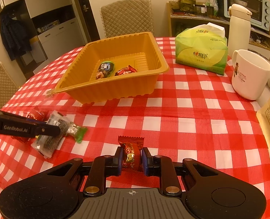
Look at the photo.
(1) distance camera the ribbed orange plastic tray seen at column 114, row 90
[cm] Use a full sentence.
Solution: In camera coordinates, the ribbed orange plastic tray seen at column 114, row 90 has a depth of 24.7 centimeters.
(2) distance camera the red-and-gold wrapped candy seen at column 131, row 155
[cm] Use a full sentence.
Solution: In camera coordinates, the red-and-gold wrapped candy seen at column 131, row 155 has a depth of 13.2 centimeters.
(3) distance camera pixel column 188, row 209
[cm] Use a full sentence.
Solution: In camera coordinates, pixel column 188, row 209 has a depth of 4.1 centimeters.
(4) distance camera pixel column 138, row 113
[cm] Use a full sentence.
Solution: In camera coordinates, pixel column 138, row 113 has a depth of 23.6 centimeters.
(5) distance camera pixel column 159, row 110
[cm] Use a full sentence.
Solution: In camera coordinates, pixel column 159, row 110 has a depth of 23.5 centimeters.
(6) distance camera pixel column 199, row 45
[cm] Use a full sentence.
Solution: In camera coordinates, pixel column 199, row 45 has a depth of 26.9 centimeters.
